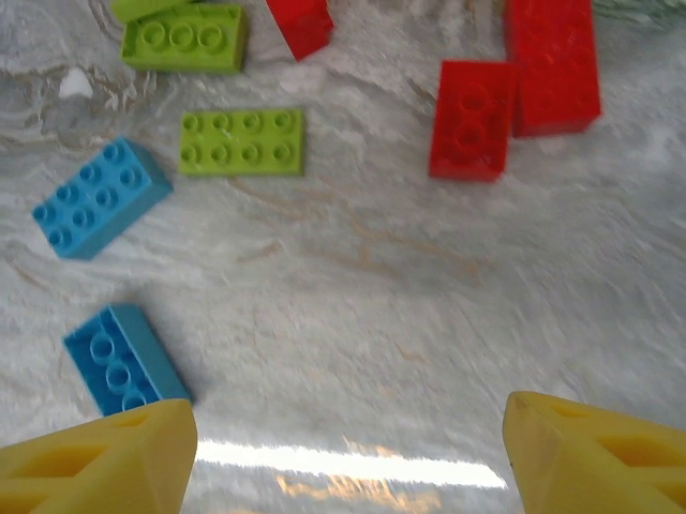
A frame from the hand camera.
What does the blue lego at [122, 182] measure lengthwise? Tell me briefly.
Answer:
Best guess, 6.7 cm.
